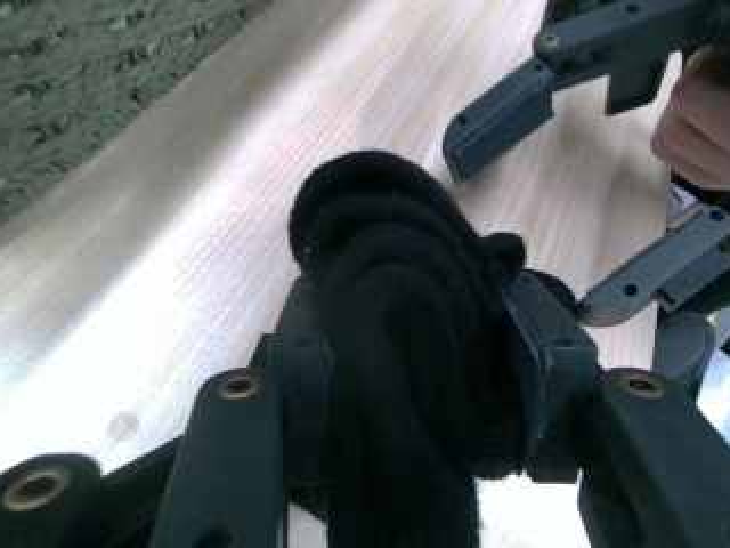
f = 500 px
Work out how far the rolled black sock at column 395, row 332 is from the camera's viewpoint. No need to be exact.
=> 8 cm.
Work out how far pixel column 610, row 279 is from the camera's viewpoint. No need to be exact.
=> 12 cm.
Work out how far pixel column 674, row 140 is from the camera's viewpoint. No need to be exact.
=> 19 cm.
